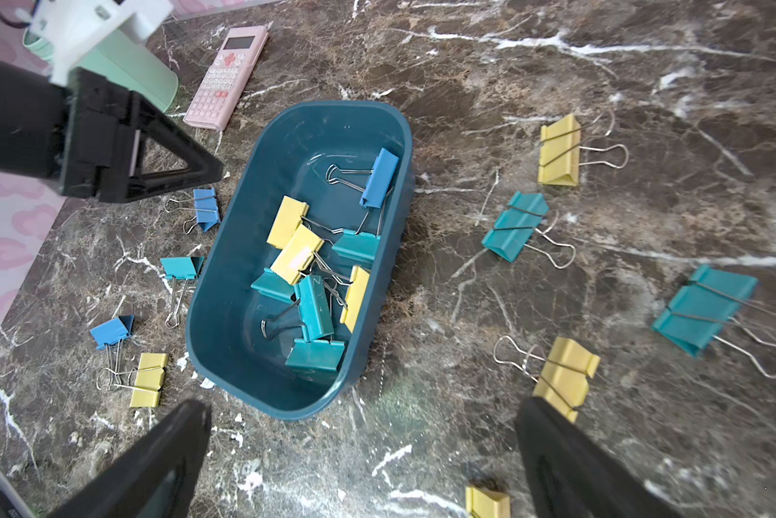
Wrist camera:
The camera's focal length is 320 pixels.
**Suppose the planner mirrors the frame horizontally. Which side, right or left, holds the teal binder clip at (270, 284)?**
Right

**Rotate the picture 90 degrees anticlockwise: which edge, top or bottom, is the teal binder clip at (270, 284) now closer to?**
Bottom

